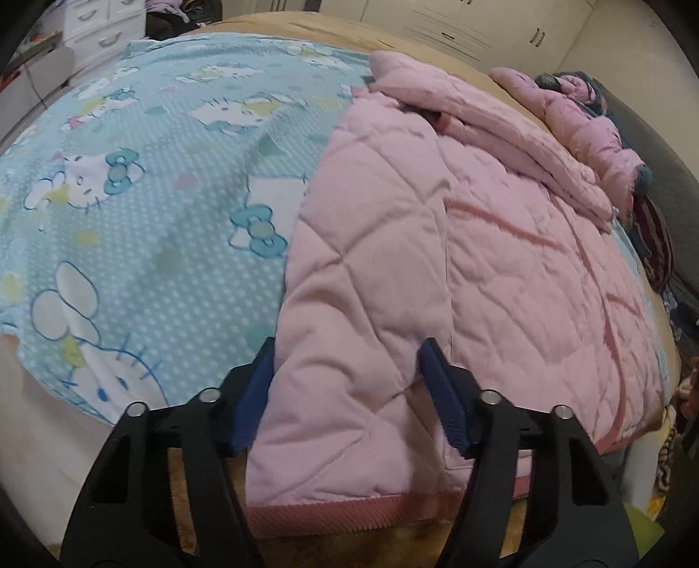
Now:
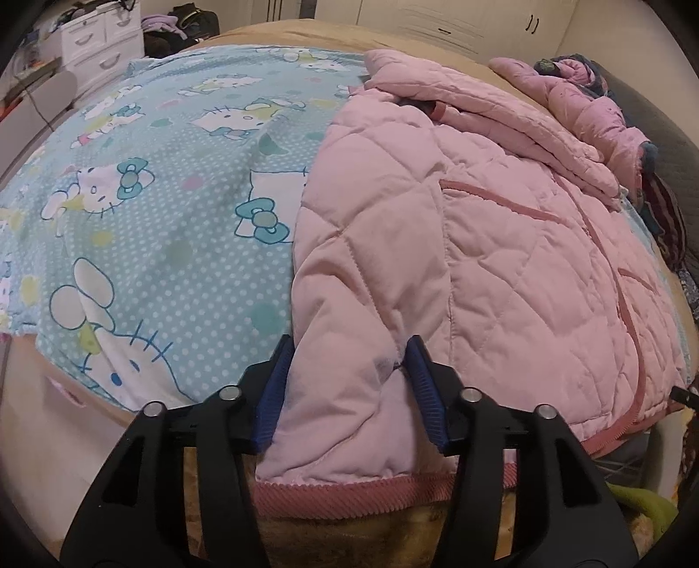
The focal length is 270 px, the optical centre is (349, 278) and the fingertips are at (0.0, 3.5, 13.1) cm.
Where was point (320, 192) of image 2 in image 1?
[321, 207]
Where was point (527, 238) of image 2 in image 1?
[526, 266]
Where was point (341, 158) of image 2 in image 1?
[345, 170]
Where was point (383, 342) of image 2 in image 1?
[383, 369]
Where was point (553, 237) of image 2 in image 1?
[550, 264]
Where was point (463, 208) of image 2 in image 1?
[466, 231]
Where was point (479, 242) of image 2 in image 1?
[480, 268]
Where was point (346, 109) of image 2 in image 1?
[350, 113]
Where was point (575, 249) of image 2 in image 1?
[569, 276]
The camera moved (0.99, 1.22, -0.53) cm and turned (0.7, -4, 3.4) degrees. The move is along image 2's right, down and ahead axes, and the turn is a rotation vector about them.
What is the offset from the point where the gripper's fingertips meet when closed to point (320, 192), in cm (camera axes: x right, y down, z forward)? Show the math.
In image 1: (321, 207)
Lens distortion: small
Corrected for the turn = (321, 207) rotated by (-0.7, 4, -3.4) degrees = (336, 212)
Shift in y = 212 − 192 = 20 px
Pixels from centre = 212 − 278 = -66 px
Depth = (focal length × move down − pixels from centre × move ahead) / shift = (270 × 1.22 − (-66) × (-0.53)) / 20 = (329.4 − 34.98) / 20 = 294.42 / 20 = 14.7 cm
Right of the camera ≈ -1.6 cm
Down from the camera ≈ -4.9 cm
Offset = (right, down, depth) − fingertips = (-1.6, -4.9, 14.7) − (0.0, 3.5, 13.1) = (-1.6, -8.4, 1.6) cm
Between the fingers? no
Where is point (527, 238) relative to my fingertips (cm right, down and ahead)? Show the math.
In image 1: (526, 266)
Lens distortion: large, but it mostly cancels out here
Corrected for the turn = (526, 266) rotated by (-0.7, 4, -3.4) degrees = (553, 257)
Shift in x = 553 − 527 = 26 px
Pixels from centre = 553 − 349 = 204 px
Depth = (focal length × move right − pixels from centre × move ahead) / shift = (270 × 0.99 − 204 × (-0.53)) / 26 = (267.3 − (-108.12)) / 26 = 375.42 / 26 = 14.4 cm
Right of the camera ≈ 11.4 cm
Down from the camera ≈ -2.6 cm
Offset = (right, down, depth) − fingertips = (11.4, -2.6, 14.4) − (0.0, 3.5, 13.1) = (11.4, -6.1, 1.3) cm
Between the fingers? no
